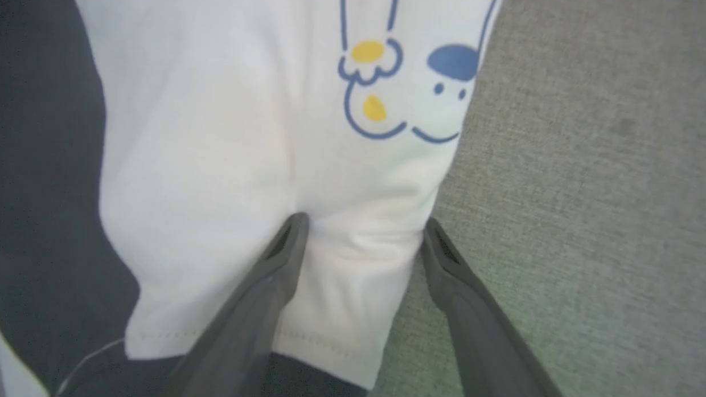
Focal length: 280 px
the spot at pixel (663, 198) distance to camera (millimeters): 81
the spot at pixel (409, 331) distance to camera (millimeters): 93
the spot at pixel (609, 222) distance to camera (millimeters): 83
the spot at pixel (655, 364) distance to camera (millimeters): 78
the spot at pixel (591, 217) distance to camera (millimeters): 83
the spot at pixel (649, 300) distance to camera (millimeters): 79
